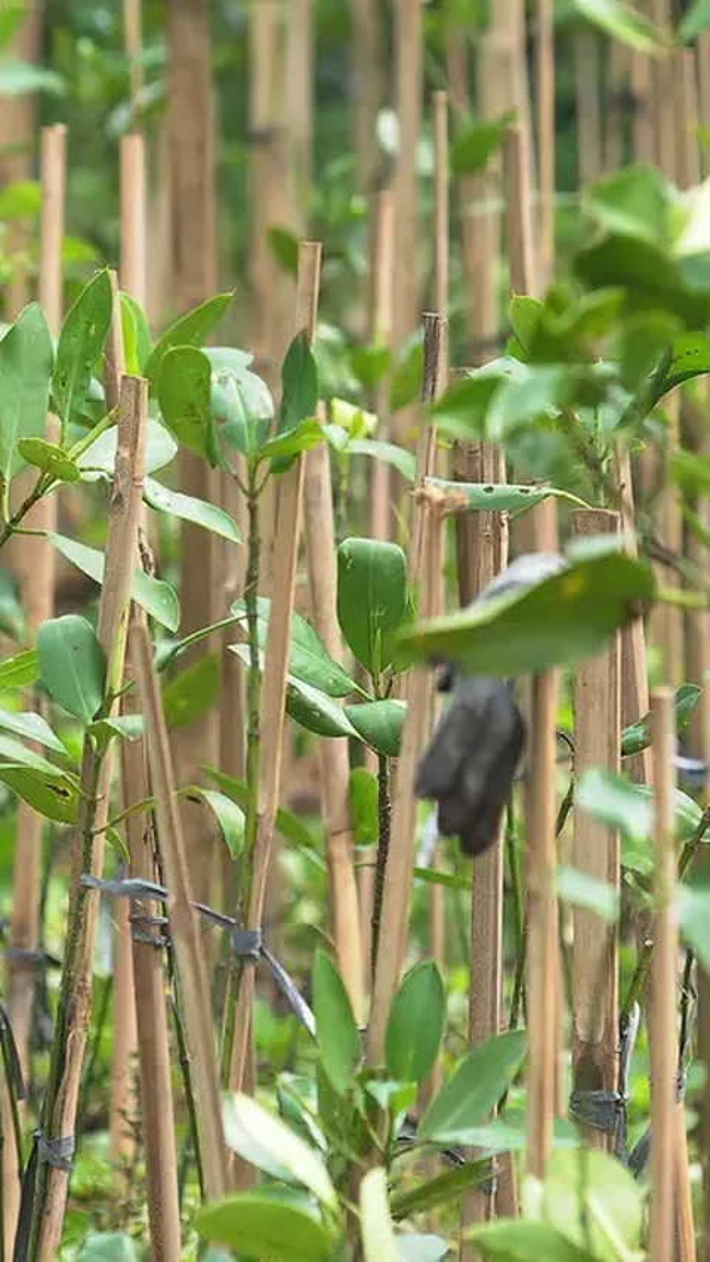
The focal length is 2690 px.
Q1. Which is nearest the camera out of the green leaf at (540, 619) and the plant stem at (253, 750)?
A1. green leaf

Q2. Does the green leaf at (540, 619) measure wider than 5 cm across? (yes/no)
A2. No.

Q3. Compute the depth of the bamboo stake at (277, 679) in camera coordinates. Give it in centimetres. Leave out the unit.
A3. 159

